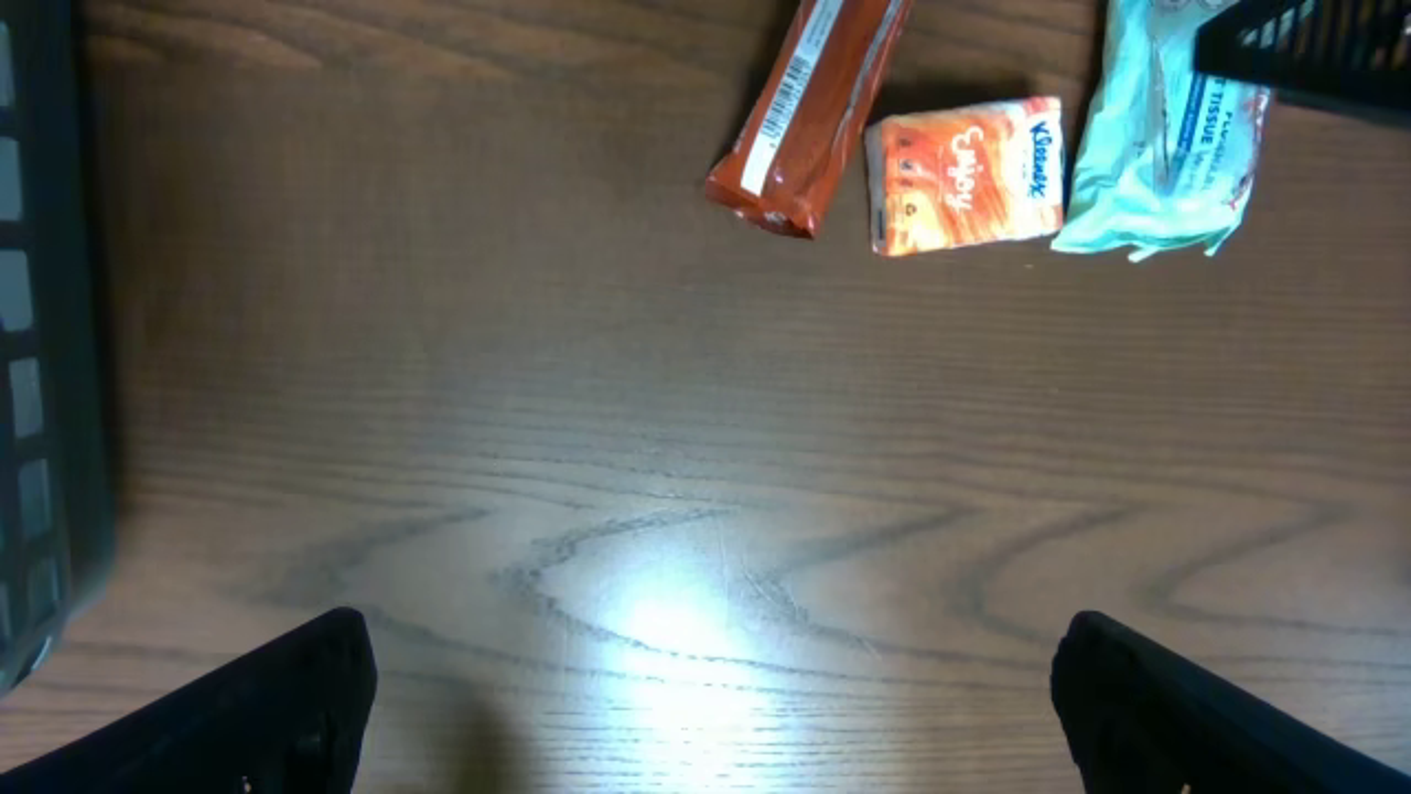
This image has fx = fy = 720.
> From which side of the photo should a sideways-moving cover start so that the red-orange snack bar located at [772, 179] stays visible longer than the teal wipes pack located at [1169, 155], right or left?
right
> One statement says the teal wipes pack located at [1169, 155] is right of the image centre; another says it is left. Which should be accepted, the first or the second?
the first
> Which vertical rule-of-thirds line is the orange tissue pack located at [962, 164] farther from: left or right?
left
